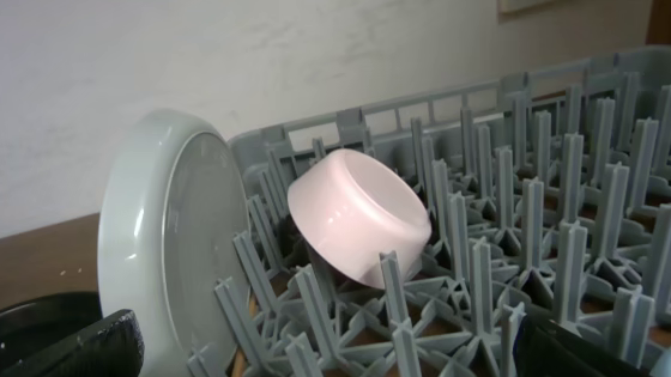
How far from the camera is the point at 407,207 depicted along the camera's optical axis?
31.0 centimetres

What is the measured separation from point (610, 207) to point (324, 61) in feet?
1.391

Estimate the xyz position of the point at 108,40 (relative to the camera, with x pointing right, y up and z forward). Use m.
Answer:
(-0.319, 0.209, 0.532)

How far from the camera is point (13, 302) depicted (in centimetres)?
45.8

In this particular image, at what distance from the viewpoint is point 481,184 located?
1.346 ft

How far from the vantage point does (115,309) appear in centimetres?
20.1

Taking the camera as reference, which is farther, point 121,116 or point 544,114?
point 121,116

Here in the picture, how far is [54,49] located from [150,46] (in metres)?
0.131

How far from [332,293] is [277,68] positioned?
14.99 inches

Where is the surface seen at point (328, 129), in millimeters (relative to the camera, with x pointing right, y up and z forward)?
(-9, 78, 519)

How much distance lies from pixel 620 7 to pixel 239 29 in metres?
0.574

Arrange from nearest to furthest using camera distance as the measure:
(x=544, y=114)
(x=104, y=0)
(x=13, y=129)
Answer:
(x=544, y=114)
(x=104, y=0)
(x=13, y=129)

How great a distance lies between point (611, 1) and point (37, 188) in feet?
3.074

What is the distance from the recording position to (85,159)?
1.957ft

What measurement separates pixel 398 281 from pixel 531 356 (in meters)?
0.160

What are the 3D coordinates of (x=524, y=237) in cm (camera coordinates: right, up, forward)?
(14.4, -3.7, 30.0)

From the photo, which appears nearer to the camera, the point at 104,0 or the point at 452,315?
the point at 452,315

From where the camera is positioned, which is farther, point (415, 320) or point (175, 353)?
point (415, 320)

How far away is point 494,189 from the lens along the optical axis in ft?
1.377

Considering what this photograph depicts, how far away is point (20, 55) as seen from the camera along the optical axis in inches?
20.62

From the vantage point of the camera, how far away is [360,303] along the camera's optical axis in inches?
12.61

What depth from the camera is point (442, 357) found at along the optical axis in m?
0.254

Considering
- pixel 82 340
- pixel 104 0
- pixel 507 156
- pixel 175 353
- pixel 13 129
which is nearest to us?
pixel 82 340
